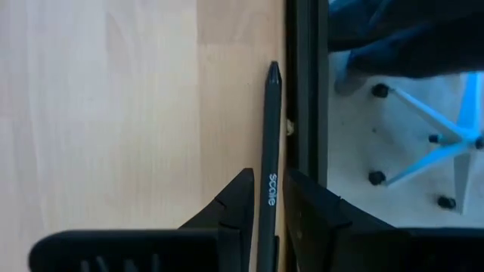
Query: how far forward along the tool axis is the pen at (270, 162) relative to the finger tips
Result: Looks like 29 millimetres.
